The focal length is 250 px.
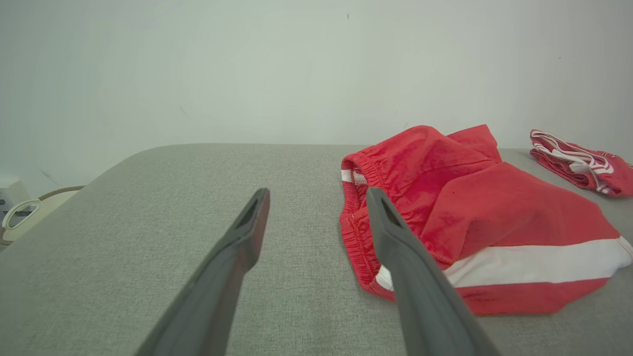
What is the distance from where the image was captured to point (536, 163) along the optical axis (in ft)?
1.389

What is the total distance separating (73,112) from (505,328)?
865 mm

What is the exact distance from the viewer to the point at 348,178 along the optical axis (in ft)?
1.004

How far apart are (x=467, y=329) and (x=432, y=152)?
219 mm

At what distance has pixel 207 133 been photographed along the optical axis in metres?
0.600

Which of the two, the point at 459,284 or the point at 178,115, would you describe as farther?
the point at 178,115

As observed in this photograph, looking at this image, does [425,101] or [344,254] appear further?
[425,101]

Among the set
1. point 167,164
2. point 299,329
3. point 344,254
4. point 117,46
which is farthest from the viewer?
point 117,46

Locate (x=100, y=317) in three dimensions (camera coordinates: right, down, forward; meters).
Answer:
(-0.164, 0.107, 0.178)

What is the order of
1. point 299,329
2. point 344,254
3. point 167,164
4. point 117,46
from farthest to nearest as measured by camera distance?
point 117,46
point 167,164
point 344,254
point 299,329

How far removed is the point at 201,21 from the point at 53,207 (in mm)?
632

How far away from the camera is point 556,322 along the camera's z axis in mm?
187

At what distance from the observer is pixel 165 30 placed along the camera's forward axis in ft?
1.613

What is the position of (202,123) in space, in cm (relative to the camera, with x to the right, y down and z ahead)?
(-27.9, -13.3, 58.7)

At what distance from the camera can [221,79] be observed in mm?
544

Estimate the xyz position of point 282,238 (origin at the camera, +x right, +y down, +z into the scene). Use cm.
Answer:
(-3.3, 6.0, 24.2)

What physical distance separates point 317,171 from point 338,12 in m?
0.369

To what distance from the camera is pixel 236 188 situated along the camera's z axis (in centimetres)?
31.3

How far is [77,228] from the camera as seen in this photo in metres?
0.257

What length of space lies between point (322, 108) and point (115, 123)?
50.7 centimetres

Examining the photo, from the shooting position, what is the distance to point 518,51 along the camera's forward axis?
0.551 metres

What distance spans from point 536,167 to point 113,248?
602 mm

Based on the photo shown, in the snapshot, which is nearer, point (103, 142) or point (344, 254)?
point (344, 254)
